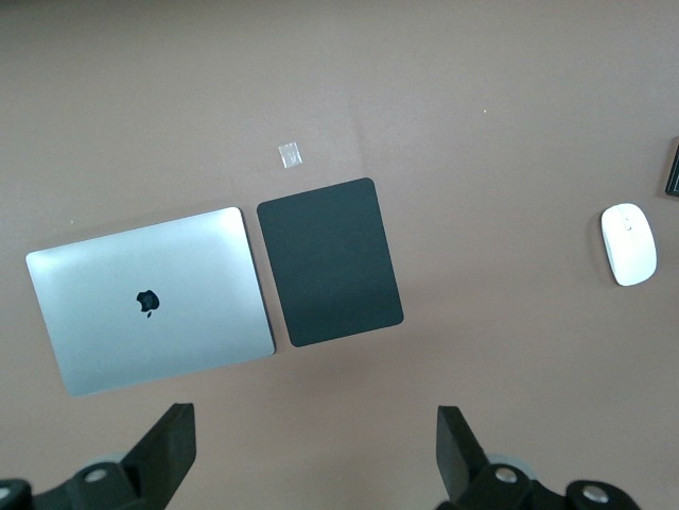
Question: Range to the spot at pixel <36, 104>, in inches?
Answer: about 21.5 inches

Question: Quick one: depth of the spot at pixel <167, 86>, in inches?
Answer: about 21.4 inches

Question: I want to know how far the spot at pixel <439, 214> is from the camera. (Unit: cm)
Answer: about 56.2 centimeters

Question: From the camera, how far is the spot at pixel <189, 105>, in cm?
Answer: about 54.6 centimeters

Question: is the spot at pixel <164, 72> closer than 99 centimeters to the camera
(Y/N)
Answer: Y

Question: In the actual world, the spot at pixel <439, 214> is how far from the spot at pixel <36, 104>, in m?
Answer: about 0.562 meters

